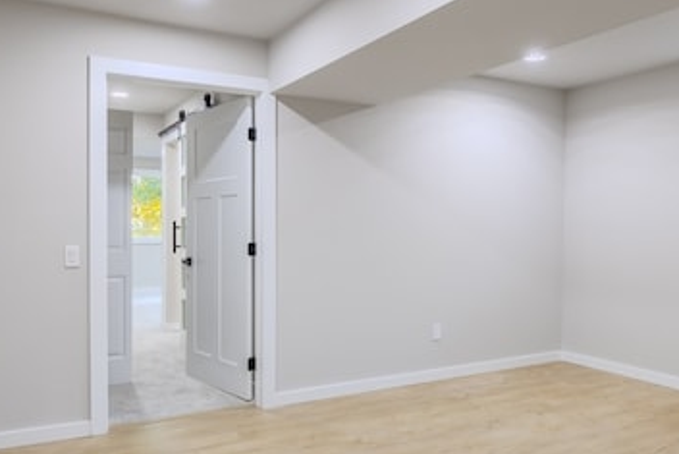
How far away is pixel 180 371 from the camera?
5627mm

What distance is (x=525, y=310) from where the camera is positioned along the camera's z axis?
567cm

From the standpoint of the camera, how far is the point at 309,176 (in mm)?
4659

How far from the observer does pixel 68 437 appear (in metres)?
3.78

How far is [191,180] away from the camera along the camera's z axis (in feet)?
17.7

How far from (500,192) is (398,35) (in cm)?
275

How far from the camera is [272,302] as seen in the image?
175 inches

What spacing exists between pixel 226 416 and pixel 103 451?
2.85 ft

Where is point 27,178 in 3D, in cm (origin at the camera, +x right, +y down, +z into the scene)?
(-178, -26, 377)

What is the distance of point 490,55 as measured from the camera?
3467 millimetres

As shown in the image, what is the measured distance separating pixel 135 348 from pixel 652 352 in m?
5.12

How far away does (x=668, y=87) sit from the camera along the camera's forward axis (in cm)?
503

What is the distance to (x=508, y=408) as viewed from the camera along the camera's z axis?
426 centimetres

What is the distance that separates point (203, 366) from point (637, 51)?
414 cm

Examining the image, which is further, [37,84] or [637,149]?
[637,149]

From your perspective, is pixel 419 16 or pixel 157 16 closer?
pixel 419 16

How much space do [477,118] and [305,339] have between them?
244cm

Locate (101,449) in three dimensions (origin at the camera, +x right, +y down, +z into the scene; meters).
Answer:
(-1.37, 1.29, 3.60)

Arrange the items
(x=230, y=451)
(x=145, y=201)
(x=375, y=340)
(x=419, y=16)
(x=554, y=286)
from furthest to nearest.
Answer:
(x=145, y=201)
(x=554, y=286)
(x=375, y=340)
(x=230, y=451)
(x=419, y=16)

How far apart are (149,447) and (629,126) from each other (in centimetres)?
452

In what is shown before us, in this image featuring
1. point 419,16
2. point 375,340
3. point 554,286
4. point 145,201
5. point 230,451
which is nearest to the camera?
point 419,16

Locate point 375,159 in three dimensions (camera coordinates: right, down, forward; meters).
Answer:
(0.29, -0.51, 4.94)

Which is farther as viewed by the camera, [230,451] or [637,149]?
[637,149]
